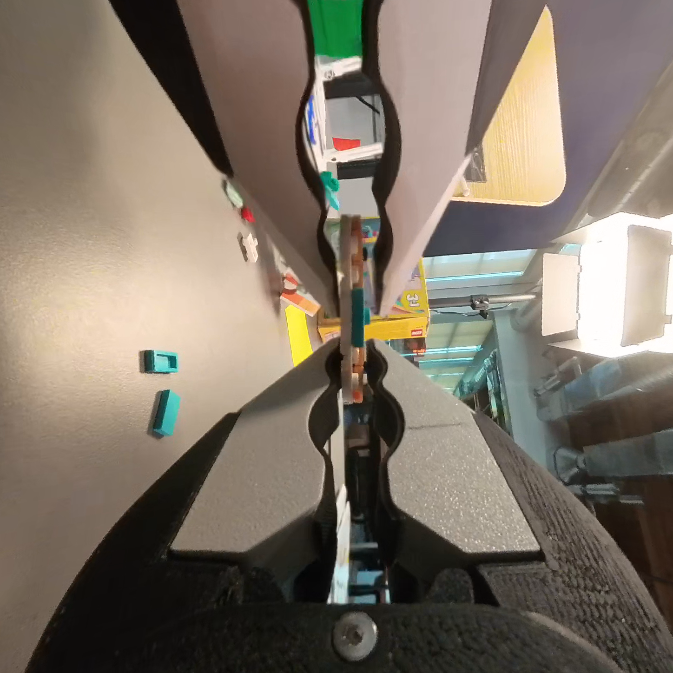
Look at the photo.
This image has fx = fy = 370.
Q: Camera distance of the surface at (114, 475)?
A: 11.5 centimetres
Q: depth of the surface at (357, 303)
A: 10.2 centimetres
Q: distance from the surface at (395, 194) to the surface at (357, 303)?
A: 3.4 centimetres
Q: Could you check which is nearer to the camera, the surface at (395, 194) or the surface at (164, 29)?
A: the surface at (164, 29)
Q: Please give distance of the surface at (30, 349) from the surface at (164, 29).
A: 7.7 centimetres
